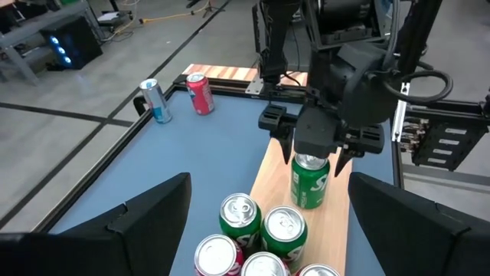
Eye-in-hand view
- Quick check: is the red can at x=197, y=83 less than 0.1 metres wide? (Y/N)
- Y
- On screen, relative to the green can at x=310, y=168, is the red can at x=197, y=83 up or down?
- Up
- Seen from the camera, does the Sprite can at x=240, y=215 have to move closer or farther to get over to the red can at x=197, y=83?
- Farther
